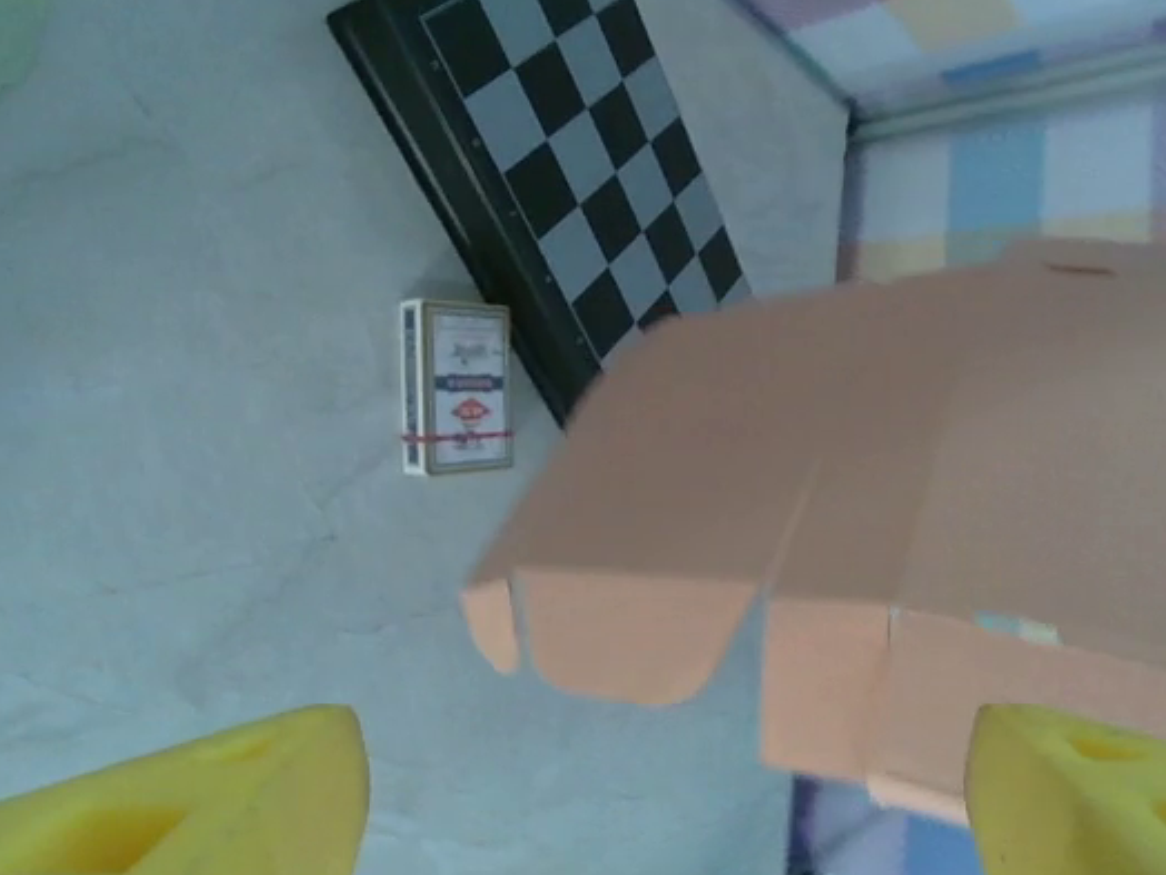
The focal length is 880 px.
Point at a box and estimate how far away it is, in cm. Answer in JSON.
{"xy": [452, 341], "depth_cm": 44.8}
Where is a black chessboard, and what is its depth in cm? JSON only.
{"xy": [506, 63], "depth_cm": 44.5}
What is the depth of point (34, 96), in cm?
32.0
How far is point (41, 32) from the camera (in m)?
0.32
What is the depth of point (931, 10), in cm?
71.5
